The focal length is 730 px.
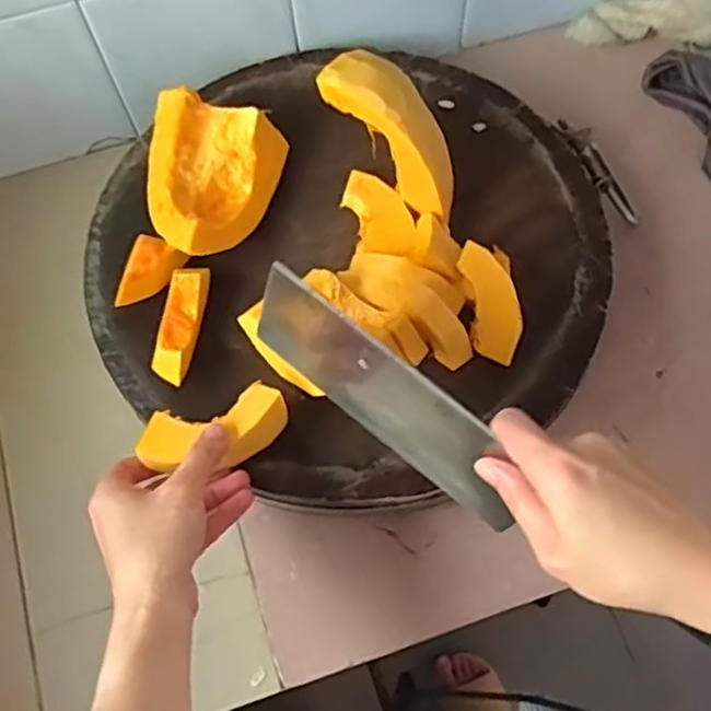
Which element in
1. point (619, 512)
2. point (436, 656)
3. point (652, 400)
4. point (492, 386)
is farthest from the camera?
point (436, 656)

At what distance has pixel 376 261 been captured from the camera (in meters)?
0.50

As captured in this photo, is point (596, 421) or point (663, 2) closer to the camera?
point (596, 421)

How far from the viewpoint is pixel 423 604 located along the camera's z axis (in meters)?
0.49

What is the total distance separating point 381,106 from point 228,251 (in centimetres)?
14.8

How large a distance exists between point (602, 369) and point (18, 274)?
1.536 ft

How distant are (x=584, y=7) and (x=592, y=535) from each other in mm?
520

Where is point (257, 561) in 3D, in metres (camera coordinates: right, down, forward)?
(-0.068, 0.143, 0.505)

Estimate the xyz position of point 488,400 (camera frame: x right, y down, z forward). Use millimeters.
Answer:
(88, 30, 484)

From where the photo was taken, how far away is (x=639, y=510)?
0.31m

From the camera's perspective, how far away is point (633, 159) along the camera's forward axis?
23.67 inches

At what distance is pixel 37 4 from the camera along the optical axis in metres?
0.49

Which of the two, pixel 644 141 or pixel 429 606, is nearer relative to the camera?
pixel 429 606

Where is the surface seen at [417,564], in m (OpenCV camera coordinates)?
(0.042, 0.143, 0.497)

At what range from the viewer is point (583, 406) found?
21.13 inches

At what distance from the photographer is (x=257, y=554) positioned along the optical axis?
0.51 metres

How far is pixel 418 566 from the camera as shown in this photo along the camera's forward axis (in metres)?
0.50

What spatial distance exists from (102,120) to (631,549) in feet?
1.72

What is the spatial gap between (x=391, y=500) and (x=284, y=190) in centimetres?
24.4

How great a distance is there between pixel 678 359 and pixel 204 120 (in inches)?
15.34

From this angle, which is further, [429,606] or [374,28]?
[374,28]

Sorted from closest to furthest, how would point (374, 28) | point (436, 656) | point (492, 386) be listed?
point (492, 386) < point (374, 28) < point (436, 656)

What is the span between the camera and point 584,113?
2.075ft
